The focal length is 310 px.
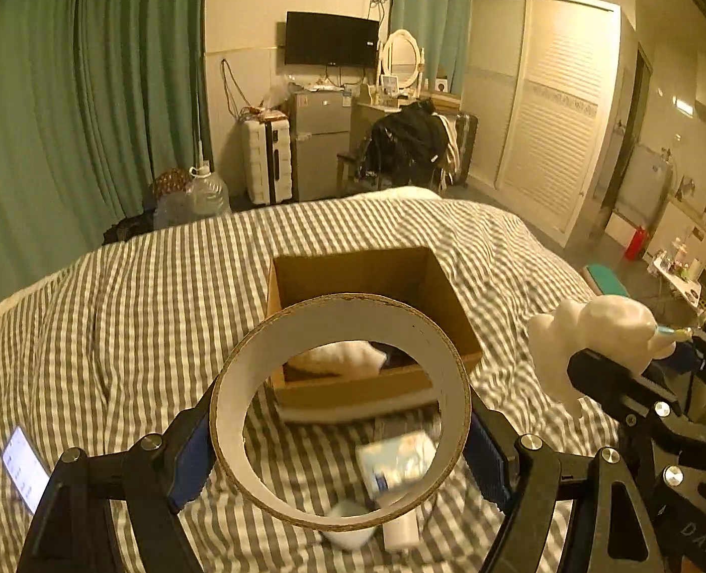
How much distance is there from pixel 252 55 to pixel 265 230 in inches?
70.68

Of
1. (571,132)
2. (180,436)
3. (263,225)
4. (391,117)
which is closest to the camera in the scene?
(180,436)

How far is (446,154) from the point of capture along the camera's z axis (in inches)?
55.89

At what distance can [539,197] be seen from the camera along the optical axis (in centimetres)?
195.7

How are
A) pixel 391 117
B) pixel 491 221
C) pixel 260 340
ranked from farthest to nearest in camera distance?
pixel 391 117, pixel 491 221, pixel 260 340

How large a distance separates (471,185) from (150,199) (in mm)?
2606

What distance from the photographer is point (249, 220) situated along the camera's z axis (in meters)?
0.566

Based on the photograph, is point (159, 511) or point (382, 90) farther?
point (382, 90)

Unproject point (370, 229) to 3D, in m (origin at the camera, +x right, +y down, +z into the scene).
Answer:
(0.034, -0.110, 0.590)

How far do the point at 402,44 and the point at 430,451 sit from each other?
8.353ft

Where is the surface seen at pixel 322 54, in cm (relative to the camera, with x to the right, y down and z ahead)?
(-18.7, -158.7, 166.9)

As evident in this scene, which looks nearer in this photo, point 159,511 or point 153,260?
point 159,511

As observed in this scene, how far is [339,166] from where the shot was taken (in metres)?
1.709

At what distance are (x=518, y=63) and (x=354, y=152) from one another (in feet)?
5.130

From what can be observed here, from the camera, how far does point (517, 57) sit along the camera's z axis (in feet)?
5.300

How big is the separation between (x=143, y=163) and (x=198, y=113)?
1.673 ft

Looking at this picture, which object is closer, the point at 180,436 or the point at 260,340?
the point at 180,436

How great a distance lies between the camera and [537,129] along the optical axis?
1.763 meters

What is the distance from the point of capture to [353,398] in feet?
0.878

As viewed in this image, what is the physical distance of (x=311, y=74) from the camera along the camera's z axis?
177.2cm

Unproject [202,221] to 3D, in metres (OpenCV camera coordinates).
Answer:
(-0.295, -0.130, 0.552)

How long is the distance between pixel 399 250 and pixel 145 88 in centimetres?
209.8

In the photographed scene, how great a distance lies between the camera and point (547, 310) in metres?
0.472
